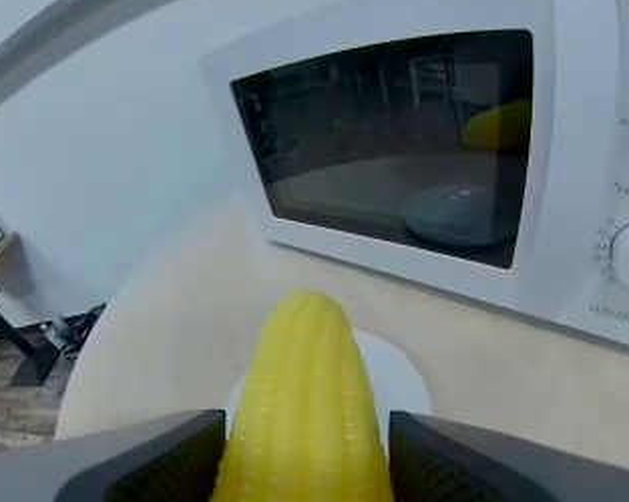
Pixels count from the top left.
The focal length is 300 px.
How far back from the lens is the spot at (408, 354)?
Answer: ~0.237 m
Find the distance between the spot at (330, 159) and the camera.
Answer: ~0.273 m
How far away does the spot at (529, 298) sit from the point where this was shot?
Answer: ~0.207 m
